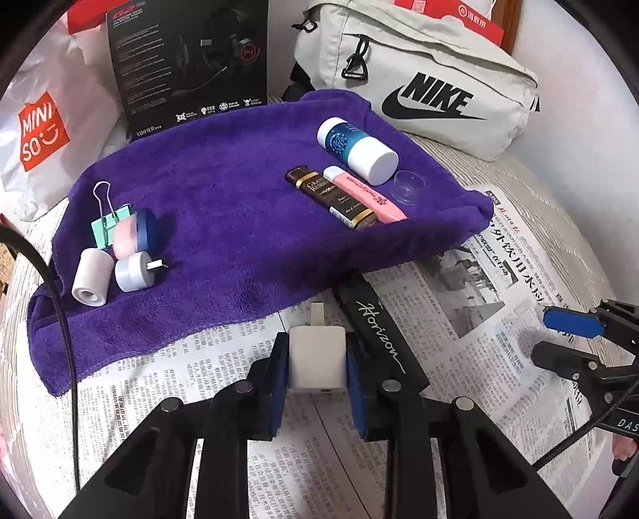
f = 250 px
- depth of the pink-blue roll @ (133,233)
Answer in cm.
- 13.2 centimetres
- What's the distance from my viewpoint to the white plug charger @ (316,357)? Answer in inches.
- 4.1 inches
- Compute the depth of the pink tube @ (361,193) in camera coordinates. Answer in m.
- 0.172 metres
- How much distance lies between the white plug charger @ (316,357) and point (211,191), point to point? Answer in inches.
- 6.2 inches
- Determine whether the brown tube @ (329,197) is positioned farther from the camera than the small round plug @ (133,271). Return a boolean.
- true
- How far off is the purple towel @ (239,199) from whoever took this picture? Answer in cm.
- 17.7 centimetres
